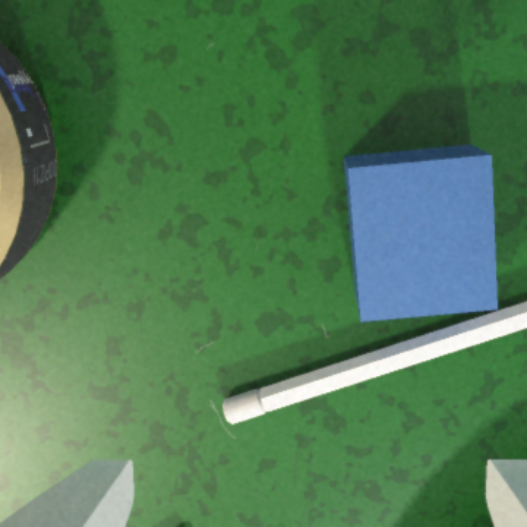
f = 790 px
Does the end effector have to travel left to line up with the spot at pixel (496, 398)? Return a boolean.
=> false
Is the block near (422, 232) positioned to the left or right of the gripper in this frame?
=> right
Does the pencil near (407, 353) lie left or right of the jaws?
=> right
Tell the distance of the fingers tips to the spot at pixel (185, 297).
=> 11.2 centimeters
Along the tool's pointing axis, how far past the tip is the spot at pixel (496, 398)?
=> 10.7 centimeters
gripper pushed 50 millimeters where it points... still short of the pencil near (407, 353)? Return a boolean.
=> true
